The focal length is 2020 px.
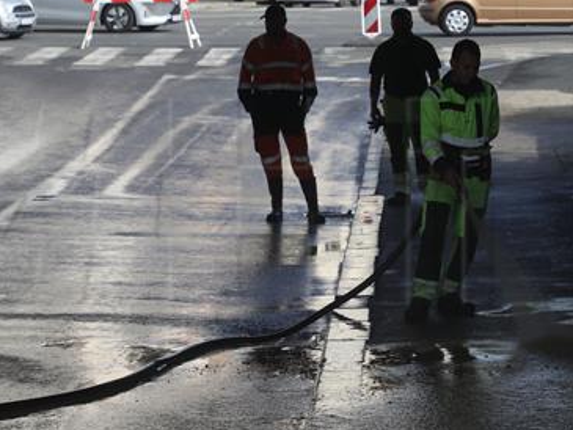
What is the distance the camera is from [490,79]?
1117 inches

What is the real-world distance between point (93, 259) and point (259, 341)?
132 inches

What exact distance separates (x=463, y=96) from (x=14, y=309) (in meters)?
2.93

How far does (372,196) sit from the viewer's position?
1757 centimetres

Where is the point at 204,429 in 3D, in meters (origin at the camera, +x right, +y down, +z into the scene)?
(-0.36, 0.93, 8.81)

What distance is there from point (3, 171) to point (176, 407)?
10623mm

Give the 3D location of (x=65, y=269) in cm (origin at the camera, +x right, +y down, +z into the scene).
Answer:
(-148, 36, 1349)

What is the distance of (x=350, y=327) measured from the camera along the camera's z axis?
11.1m

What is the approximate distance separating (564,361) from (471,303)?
1.79 meters

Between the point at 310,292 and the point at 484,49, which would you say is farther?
the point at 484,49

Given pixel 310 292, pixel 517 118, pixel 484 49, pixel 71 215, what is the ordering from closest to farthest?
pixel 310 292
pixel 71 215
pixel 517 118
pixel 484 49

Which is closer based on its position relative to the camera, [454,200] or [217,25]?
[454,200]

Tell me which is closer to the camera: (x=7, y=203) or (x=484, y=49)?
(x=7, y=203)

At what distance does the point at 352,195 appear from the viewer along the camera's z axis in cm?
1812

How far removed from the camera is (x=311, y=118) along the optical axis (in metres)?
24.3

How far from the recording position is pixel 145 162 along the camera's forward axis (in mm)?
20382

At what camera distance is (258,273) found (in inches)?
532

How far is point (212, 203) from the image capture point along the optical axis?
17364 millimetres

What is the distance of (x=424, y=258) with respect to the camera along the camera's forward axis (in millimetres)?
11075

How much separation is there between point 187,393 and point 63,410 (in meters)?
0.68

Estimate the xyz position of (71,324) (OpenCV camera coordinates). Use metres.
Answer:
(-1.21, 0.61, 11.39)

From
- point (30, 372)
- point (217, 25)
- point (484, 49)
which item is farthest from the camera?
point (217, 25)

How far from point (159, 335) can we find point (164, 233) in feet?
14.3
